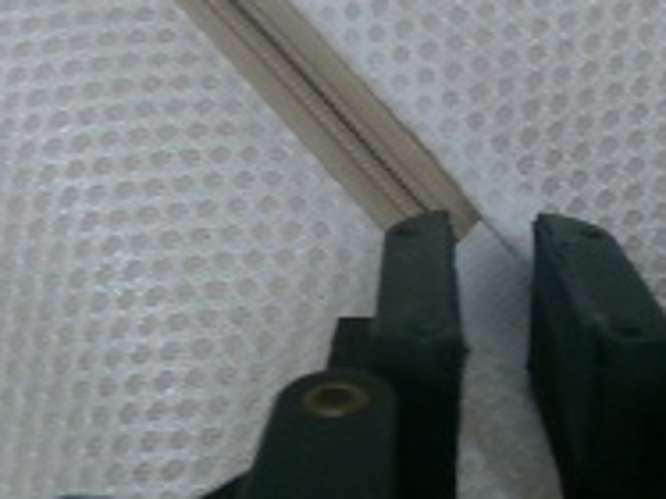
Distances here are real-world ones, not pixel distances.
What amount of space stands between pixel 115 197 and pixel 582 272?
6.6 cm

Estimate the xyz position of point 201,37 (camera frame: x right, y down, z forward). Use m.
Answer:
(-0.019, -0.031, 0.115)

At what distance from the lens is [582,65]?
100 millimetres

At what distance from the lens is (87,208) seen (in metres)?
0.113

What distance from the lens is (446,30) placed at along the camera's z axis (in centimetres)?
10.7

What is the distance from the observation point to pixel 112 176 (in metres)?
0.113

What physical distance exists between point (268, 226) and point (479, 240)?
28 millimetres

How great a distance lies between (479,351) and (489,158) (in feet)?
0.083

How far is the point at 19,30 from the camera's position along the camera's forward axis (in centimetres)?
12.2

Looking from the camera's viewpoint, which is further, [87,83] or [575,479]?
[87,83]

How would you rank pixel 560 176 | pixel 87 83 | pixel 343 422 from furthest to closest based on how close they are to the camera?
pixel 87 83, pixel 560 176, pixel 343 422

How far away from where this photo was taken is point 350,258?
10.1cm

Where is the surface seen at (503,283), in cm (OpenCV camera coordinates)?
(2.2, 0.4, 9.6)

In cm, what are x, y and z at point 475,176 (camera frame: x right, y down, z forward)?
(1.9, -1.0, 10.0)

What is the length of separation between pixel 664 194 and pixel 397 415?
0.050 m

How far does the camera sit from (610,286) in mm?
77

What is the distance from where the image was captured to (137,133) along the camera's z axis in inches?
4.47

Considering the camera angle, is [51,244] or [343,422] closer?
[343,422]

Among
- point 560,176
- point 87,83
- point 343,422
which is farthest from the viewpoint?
point 87,83

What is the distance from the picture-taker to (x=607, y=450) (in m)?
0.071

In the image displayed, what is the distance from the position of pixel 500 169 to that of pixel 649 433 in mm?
41

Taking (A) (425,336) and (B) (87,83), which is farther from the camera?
(B) (87,83)
